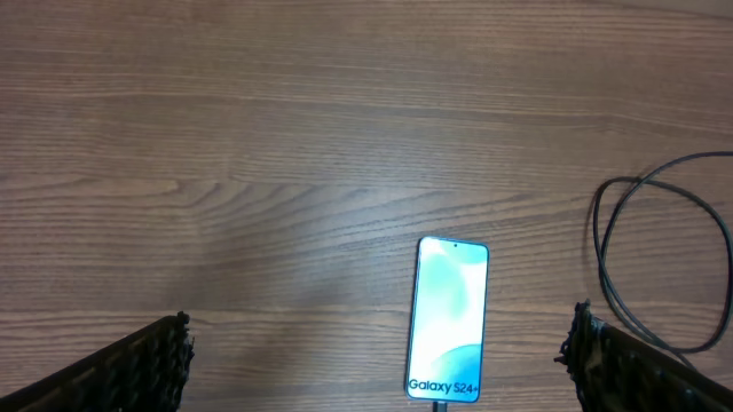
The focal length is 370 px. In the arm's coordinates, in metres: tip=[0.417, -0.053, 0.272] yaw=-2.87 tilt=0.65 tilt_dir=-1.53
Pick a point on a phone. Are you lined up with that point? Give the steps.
Phone: at (451, 278)
Going straight down, the gripper lands at: (317, 290)
Gap right in the image ≈ 0.135 m
Gap up in the image ≈ 0.012 m
Image right, in the arm's axes = (cos(yaw), sin(yaw)) = (cos(-2.87), sin(-2.87)) = (-0.963, -0.268)
Image up, in the arm's axes = (-sin(yaw), cos(yaw)) = (0.268, -0.963)
Move = gap right * image right + gap up * image up = 0.135 * (-0.963, -0.268) + 0.012 * (0.268, -0.963) = (-0.127, -0.048) m
New position = tip + move = (0.417, -0.053) + (-0.127, -0.048) = (0.290, -0.101) m
Distance to move = sqrt((-0.127)^2 + (-0.048)^2) = 0.136 m
Lined up (within 0.02 m)? 0.136 >= 0.02, so no
